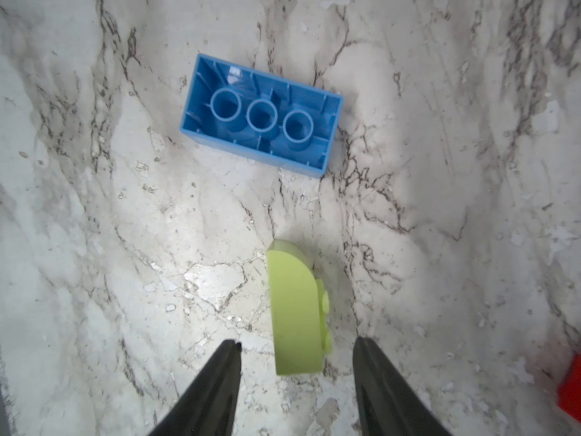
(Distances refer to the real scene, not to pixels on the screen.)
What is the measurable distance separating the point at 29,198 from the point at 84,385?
3.81 inches

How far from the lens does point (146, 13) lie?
124mm

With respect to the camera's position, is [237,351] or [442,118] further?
[442,118]

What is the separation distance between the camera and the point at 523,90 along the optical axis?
0.125 m

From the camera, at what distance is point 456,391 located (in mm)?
131

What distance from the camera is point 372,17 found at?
0.406ft

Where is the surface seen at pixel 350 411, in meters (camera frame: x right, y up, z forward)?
(0.032, -0.096, 0.131)

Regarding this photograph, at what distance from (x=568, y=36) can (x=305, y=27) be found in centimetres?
13.5

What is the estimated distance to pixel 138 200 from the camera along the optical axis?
0.418ft

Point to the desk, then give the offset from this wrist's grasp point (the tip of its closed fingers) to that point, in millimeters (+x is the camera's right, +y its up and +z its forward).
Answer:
(91,226), offset (-105, 46, 33)

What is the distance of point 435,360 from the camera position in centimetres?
13.0

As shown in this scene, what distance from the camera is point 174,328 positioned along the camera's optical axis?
0.130 meters

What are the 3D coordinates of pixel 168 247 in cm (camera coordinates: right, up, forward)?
(-6.4, -1.5, 12.8)

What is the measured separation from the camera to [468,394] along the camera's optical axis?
131 millimetres

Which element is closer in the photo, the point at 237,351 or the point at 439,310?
the point at 237,351

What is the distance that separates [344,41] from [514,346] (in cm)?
17.4

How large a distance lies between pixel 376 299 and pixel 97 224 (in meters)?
0.151
